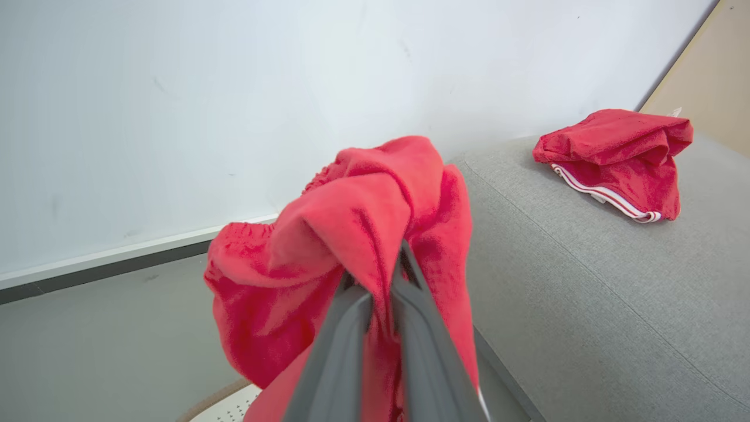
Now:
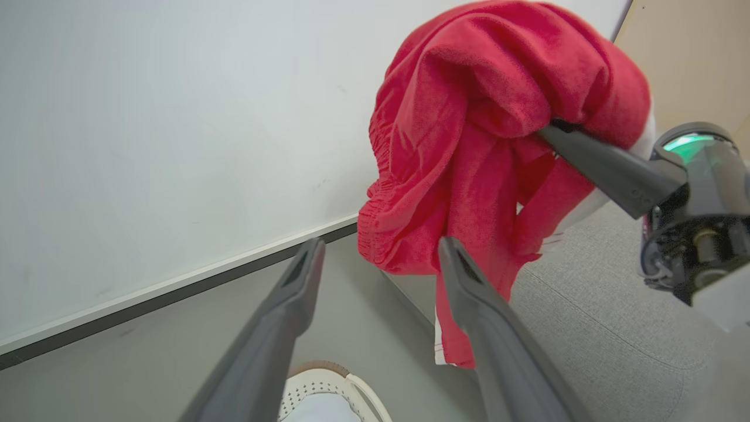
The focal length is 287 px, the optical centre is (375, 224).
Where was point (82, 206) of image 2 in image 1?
[120, 140]
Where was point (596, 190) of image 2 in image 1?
moved
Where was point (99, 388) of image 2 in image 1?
[121, 331]
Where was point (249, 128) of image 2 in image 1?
[303, 78]
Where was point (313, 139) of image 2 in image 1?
[366, 101]
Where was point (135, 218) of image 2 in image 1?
[173, 161]
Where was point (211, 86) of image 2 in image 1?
[271, 23]
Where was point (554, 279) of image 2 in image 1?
[631, 294]
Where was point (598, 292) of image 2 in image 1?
[680, 314]
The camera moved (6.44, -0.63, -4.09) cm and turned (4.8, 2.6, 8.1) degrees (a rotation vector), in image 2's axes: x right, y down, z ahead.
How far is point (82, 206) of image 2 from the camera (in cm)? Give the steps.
Same point in image 1: (120, 140)
Lens distortion: too large to triangulate
Depth ≈ 46.4 cm
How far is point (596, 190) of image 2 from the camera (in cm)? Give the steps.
Same point in image 1: it moved, so can't triangulate
Depth ≈ 14.8 cm
